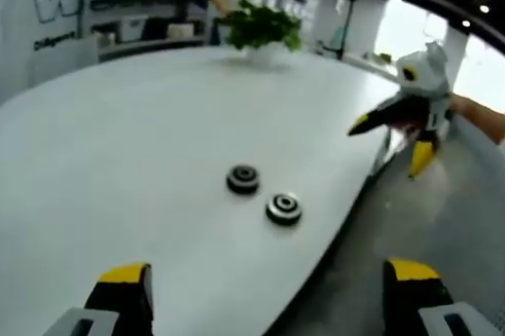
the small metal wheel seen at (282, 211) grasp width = 1.6 inches
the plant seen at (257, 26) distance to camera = 29.7 inches
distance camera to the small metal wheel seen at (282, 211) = 9.7 inches
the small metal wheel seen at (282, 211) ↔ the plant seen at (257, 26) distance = 31.1 inches
